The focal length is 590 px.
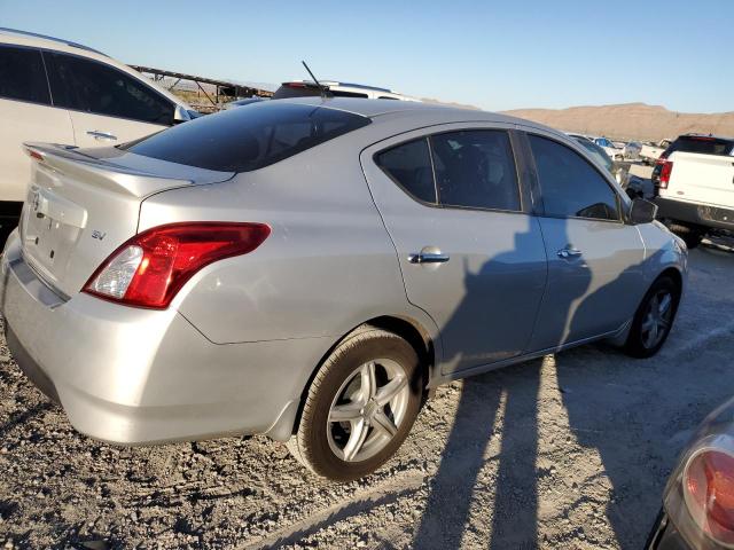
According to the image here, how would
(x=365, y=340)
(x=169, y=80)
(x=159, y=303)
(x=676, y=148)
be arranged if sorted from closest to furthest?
(x=159, y=303), (x=365, y=340), (x=676, y=148), (x=169, y=80)

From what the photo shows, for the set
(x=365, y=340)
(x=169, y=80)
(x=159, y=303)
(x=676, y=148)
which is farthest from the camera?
(x=169, y=80)

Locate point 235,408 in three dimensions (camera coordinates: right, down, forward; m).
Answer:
(-0.49, 0.50, 2.21)

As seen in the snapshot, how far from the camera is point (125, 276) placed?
1992 mm

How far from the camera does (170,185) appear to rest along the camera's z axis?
2092 mm

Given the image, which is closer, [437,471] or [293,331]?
[293,331]

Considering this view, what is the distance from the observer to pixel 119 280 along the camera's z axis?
2.00m

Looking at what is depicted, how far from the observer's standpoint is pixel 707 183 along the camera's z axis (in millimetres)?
8977

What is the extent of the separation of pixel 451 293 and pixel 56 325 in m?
1.67

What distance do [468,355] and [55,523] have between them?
1.99 metres

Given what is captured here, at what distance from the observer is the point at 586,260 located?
360cm

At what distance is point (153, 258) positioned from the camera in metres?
1.97

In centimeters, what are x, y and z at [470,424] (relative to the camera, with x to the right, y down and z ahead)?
(60, 86, 338)

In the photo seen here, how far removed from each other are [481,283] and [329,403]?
1004mm

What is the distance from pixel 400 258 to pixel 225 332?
0.85 m

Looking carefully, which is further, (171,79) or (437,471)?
(171,79)

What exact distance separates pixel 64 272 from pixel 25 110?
3.34 m

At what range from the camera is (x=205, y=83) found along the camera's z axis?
1789 centimetres

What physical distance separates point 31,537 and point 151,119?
14.4 ft

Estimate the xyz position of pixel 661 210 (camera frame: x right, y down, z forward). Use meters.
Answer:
(4.82, -1.06, 9.62)

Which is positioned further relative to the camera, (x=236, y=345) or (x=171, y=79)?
(x=171, y=79)

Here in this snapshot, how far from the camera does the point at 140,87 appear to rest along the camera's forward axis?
5.61 meters

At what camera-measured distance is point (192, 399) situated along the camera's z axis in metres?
2.09
